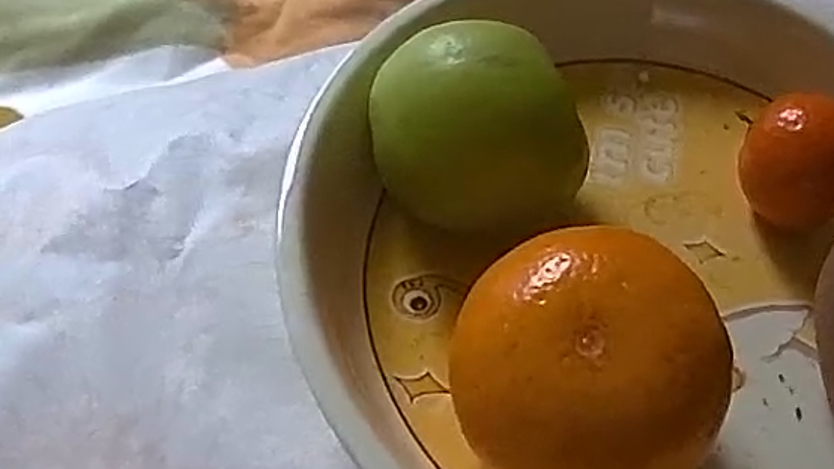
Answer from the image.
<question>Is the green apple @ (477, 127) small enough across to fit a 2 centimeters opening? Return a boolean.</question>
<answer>False</answer>
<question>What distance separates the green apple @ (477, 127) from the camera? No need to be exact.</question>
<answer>20 centimeters or so.</answer>
